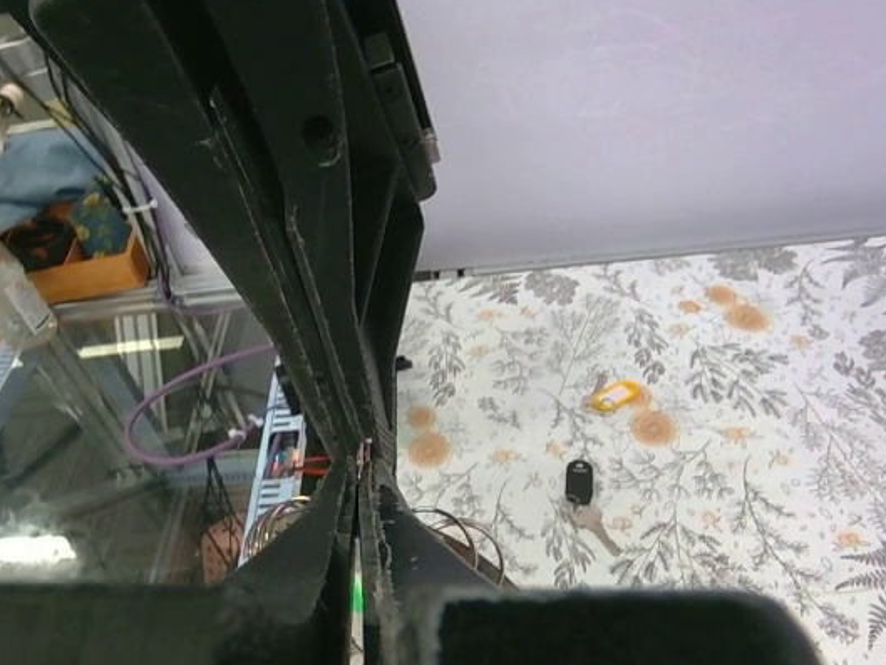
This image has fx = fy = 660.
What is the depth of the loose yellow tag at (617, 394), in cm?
66.0
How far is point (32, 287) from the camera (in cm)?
78.4
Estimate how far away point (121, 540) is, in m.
0.60
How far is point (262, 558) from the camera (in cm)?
8.9
